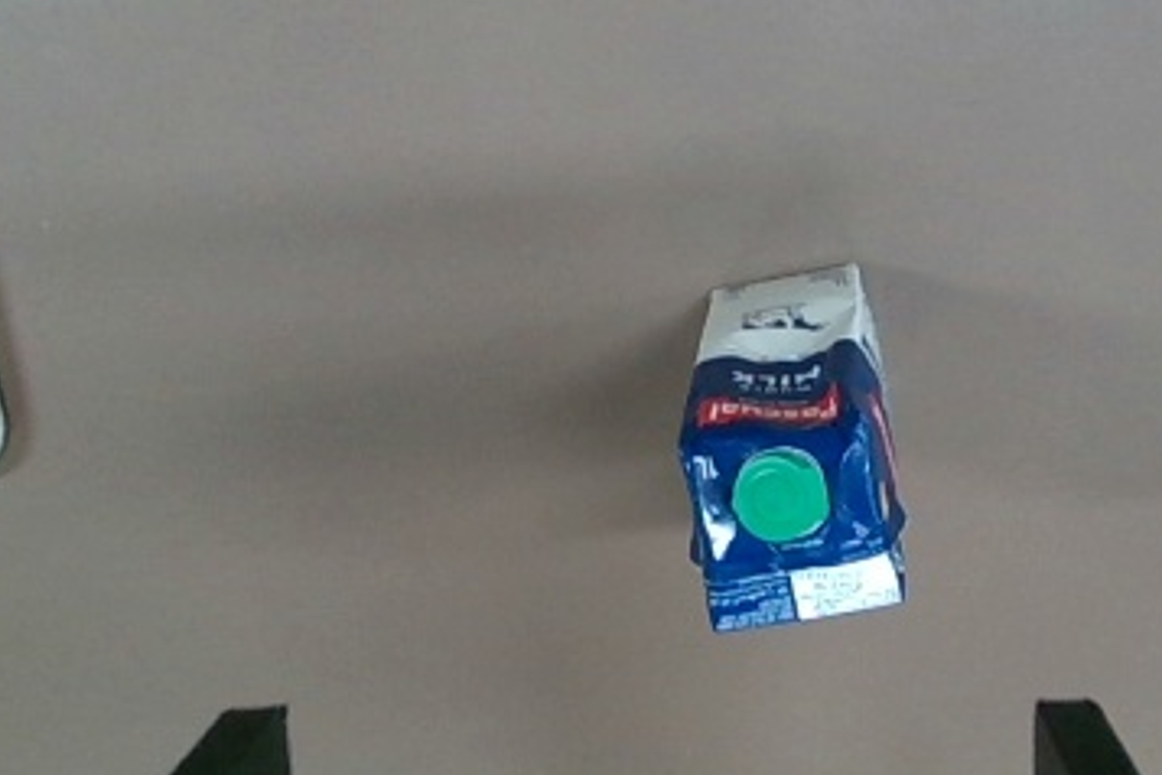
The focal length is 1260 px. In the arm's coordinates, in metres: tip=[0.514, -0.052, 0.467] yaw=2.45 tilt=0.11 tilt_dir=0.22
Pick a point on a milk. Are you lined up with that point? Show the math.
Milk: at (795, 460)
Going straight down, the gripper lands at: (780, 193)
Gap right in the picture ~ 0.012 m
Gap up in the picture ~ -0.065 m
Picture right, in the arm's axes = (cos(yaw), sin(yaw)) = (cos(2.45), sin(2.45)) = (-0.770, 0.638)
Picture up, in the arm's axes = (-sin(yaw), cos(yaw)) = (-0.638, -0.770)
Move = gap right * picture right + gap up * picture up = 0.012 * (-0.770, 0.638) + (-0.065) * (-0.638, -0.770) = (0.032, 0.058) m
Goal = tip + move = (0.514, -0.052) + (0.032, 0.058) = (0.546, 0.006) m
Distance to move = sqrt(0.032**2 + 0.058**2) = 0.066 m
Lined up (within 0.02 m)? 0.066 >= 0.02, so no
